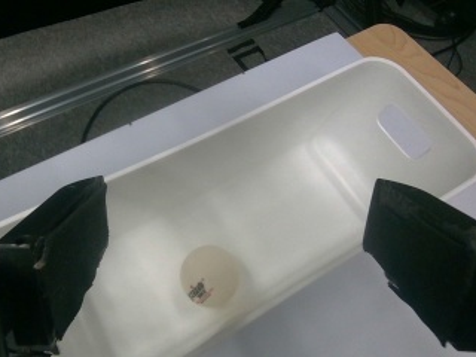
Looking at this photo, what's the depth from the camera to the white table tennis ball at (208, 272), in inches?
9.5
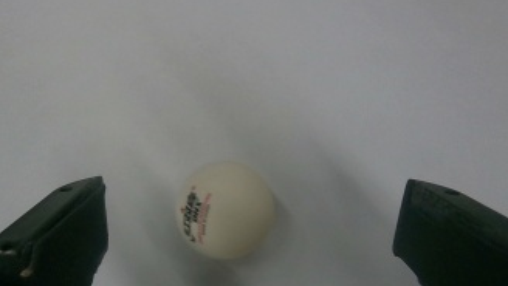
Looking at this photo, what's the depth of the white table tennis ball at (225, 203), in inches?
4.8
